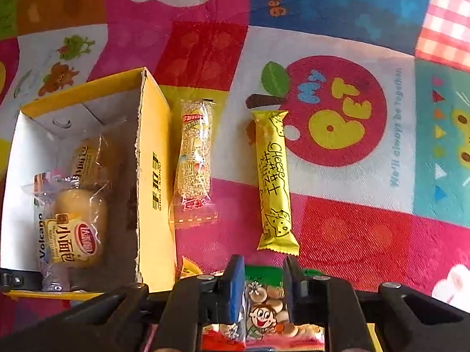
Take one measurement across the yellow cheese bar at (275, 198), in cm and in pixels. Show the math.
Real size ≈ 13.4 cm
Edge pixels: (272, 110), (278, 252)
Apparent size = √((278 − 272)² + (252 − 110)²) = 142 px
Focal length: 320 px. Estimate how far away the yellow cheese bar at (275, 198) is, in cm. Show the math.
Distance = focal length × real size ÷ apparent size = 320 × 13.4 ÷ 142 = 30.2 cm
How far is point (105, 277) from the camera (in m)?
0.261
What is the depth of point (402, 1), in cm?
28.8
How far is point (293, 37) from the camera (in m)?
0.346
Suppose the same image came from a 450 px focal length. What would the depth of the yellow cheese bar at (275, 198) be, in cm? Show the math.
Distance = focal length × real size ÷ apparent size = 450 × 13.4 ÷ 142 = 42.5 cm
